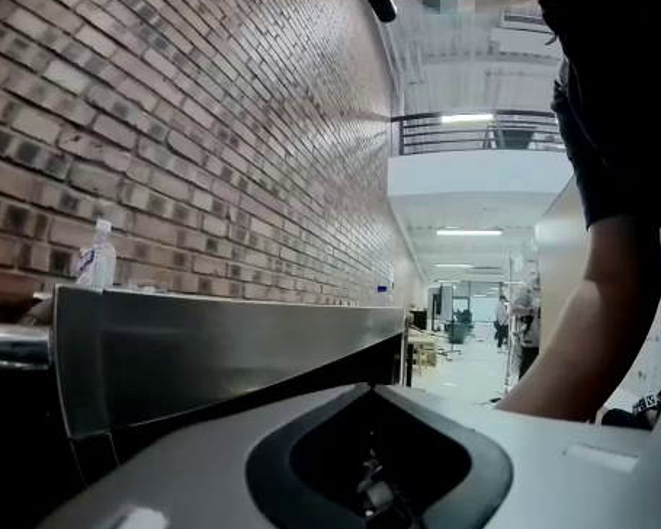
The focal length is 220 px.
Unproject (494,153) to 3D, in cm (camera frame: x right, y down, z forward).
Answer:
(198.3, -145.7, 213.3)

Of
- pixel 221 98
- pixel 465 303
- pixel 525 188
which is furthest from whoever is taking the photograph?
pixel 465 303

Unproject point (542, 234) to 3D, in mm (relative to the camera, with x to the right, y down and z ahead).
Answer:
(1612, -269, 1219)

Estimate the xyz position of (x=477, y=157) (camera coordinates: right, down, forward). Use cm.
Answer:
(177.0, -138.9, 223.1)

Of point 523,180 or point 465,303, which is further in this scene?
point 465,303

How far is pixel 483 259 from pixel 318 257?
462.7cm

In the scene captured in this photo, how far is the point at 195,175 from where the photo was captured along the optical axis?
0.589m

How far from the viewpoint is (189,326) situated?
13.3 centimetres

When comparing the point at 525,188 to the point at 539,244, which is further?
the point at 525,188

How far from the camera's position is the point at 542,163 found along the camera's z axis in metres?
1.833

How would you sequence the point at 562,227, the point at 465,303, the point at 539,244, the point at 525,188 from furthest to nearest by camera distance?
the point at 465,303 > the point at 525,188 > the point at 539,244 > the point at 562,227

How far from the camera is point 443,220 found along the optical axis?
321.2 centimetres

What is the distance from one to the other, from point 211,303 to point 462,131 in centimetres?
368.6

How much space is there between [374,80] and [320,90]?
1.666 metres

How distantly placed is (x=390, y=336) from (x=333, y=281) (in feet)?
2.816

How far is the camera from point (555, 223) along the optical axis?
3.249ft

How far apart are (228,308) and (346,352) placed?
211mm

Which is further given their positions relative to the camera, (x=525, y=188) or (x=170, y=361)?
(x=525, y=188)

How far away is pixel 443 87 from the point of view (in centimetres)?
339.2

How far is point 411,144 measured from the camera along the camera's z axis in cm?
287.1

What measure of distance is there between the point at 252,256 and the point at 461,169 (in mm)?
2665

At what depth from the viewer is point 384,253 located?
2580 mm

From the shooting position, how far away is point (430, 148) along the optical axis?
2.796m
